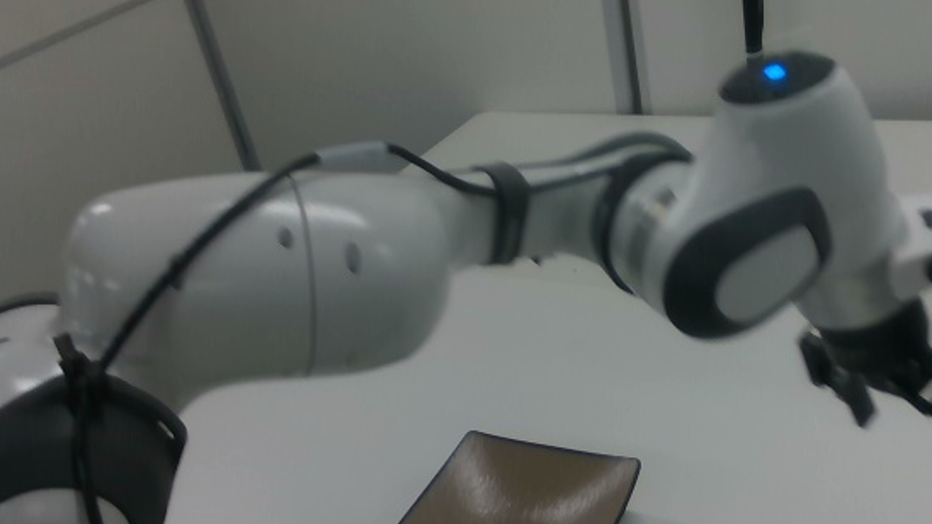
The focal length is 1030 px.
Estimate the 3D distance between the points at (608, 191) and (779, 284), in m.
0.132
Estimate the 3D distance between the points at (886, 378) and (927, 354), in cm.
3.5
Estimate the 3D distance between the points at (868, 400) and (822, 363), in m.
0.059
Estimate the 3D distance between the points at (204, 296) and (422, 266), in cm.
10.9
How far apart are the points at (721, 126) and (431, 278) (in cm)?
20.4
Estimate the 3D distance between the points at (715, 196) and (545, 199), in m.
0.121
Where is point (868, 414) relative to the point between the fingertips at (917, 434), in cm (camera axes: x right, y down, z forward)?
-3.0, -1.4, 3.0
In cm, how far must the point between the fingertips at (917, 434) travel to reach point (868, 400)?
4.7
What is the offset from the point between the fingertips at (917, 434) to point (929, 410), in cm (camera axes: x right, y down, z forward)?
-1.8, -2.4, -7.2
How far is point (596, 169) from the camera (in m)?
0.689
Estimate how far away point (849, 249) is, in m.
0.650
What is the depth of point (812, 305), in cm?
69.3
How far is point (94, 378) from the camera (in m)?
0.464
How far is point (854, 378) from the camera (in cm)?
77.6
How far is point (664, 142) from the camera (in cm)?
71.3
